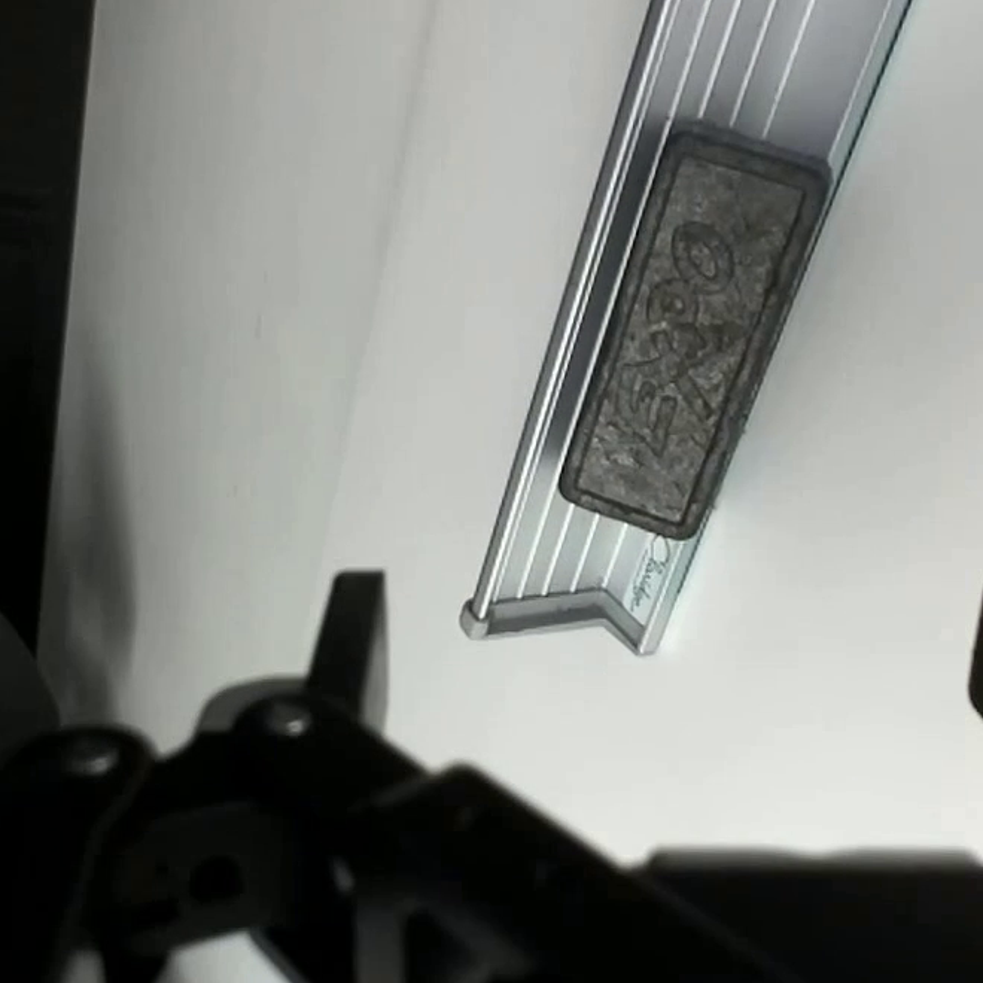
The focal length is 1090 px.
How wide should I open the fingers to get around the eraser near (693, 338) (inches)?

2.1 inches

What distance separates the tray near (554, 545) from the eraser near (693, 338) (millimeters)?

106 millimeters

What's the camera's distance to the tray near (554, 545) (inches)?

16.5 inches

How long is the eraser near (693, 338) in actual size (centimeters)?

12.7 centimeters

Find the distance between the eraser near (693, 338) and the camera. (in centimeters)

34.8 centimeters

